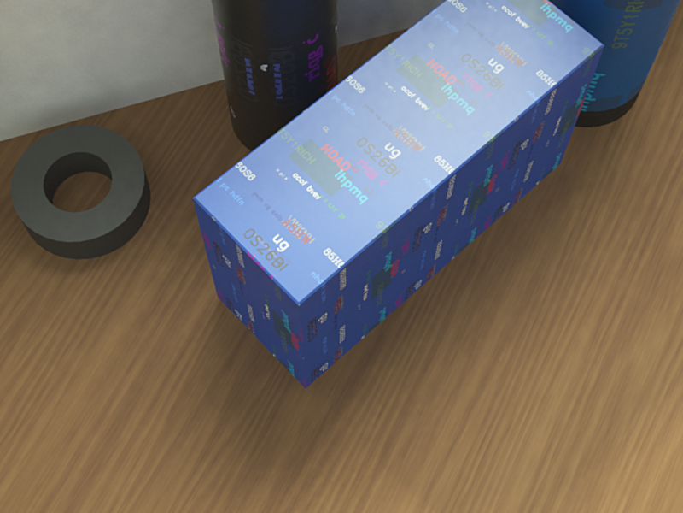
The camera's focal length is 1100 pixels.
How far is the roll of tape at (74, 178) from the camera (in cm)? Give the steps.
True size: about 6.5 cm
Opposite edges: (51, 132), (111, 252)
Size in the image = sqrt((111 - 51)^2 + (252 - 132)^2) = 134 px
Depth = focal length * true size / size in the image = 1100 * 6.5 / 134 = 53.4 cm
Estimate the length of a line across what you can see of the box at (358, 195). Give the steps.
True size: about 19.3 cm
Opposite edges: (230, 309), (565, 14)
Size in the image = sqrt((565 - 230)^2 + (309 - 14)^2) = 446 px
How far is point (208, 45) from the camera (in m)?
0.53
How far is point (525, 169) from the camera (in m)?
0.50
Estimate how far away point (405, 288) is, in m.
0.49
